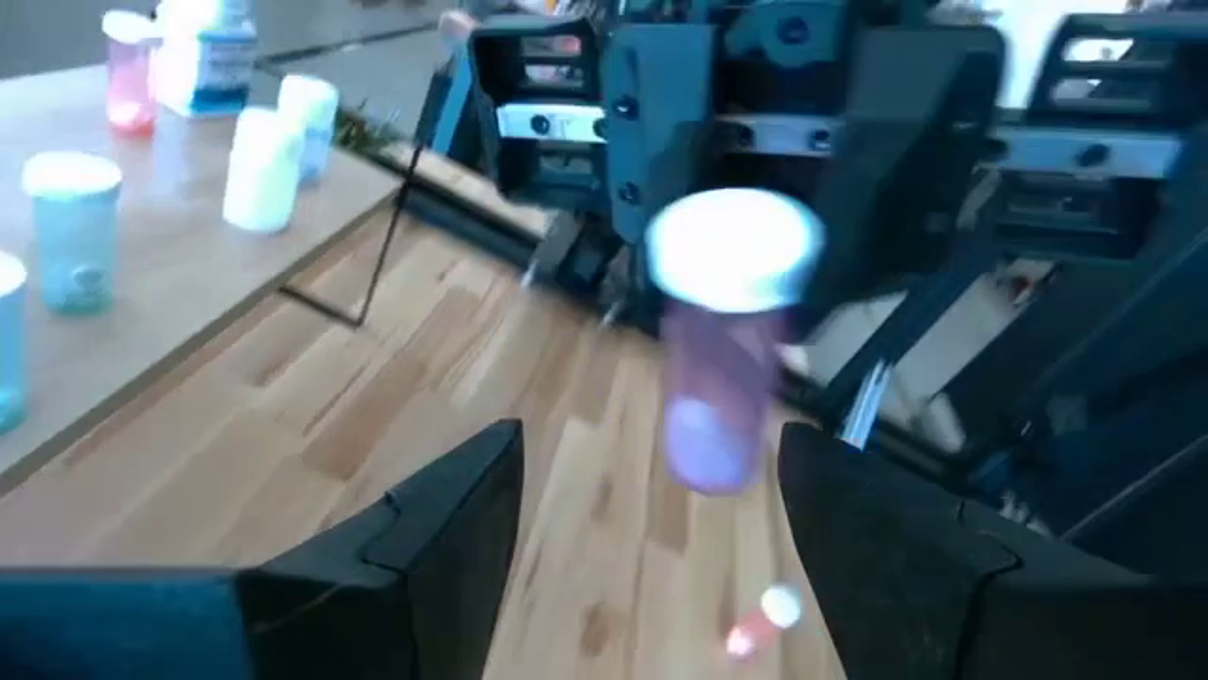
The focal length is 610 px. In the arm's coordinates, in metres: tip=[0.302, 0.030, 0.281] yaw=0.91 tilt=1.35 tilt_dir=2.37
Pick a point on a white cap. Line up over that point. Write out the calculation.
White cap: at (65, 176)
Going straight down, the gripper lands: below the picture
Error right in the picture ≈ -0.192 m
Error up in the picture ≈ 0.141 m
Picture right, in the arm's axes = (cos(yaw), sin(yaw)) = (cos(0.91), sin(0.91)) = (0.614, 0.790)
Picture up, in the arm's axes = (-sin(yaw), cos(yaw)) = (-0.790, 0.614)
Move = error right × picture right + error up × picture up = -0.192 × (0.614, 0.790) + 0.141 × (-0.790, 0.614) = (-0.229, -0.065) m
Target = tip + move = (0.302, 0.030) + (-0.229, -0.065) = (0.073, -0.035) m
Distance to move = √((-0.229)² + (-0.065)²) = 0.238 m
Lined up to begin with (within 0.02 m)? 0.238 ≥ 0.02, so no
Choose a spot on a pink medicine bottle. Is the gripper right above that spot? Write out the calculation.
Pink medicine bottle: at (740, 274)
Going straight down, the gripper lands: below the picture
Error right in the picture ≈ 0.008 m
Error up in the picture ≈ 0.034 m
Picture right, in the arm's axes = (cos(yaw), sin(yaw)) = (cos(0.91), sin(0.91)) = (0.614, 0.790)
Picture up, in the arm's axes = (-sin(yaw), cos(yaw)) = (-0.790, 0.614)
Move = error right × picture right + error up × picture up = 0.008 × (0.614, 0.790) + 0.034 × (-0.790, 0.614) = (-0.022, 0.027) m
Target = tip + move = (0.302, 0.030) + (-0.022, 0.027) = (0.280, 0.057) m
Distance to move = √((-0.022)² + 0.027²) = 0.035 m
Lined up (within 0.02 m)? 0.035 ≥ 0.02, so no
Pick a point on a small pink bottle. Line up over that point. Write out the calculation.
Small pink bottle: at (127, 27)
Going straight down, the gripper lands: below the picture
Error right in the picture ≈ -0.264 m
Error up in the picture ≈ 0.296 m
Picture right, in the arm's axes = (cos(yaw), sin(yaw)) = (cos(0.91), sin(0.91)) = (0.614, 0.790)
Picture up, in the arm's axes = (-sin(yaw), cos(yaw)) = (-0.790, 0.614)
Move = error right × picture right + error up × picture up = -0.264 × (0.614, 0.790) + 0.296 × (-0.790, 0.614) = (-0.396, -0.027) m
Target = tip + move = (0.302, 0.030) + (-0.396, -0.027) = (-0.094, 0.003) m
Distance to move = √((-0.396)² + (-0.027)²) = 0.397 m
Lined up to begin with (within 0.02 m)? 0.397 ≥ 0.02, so no
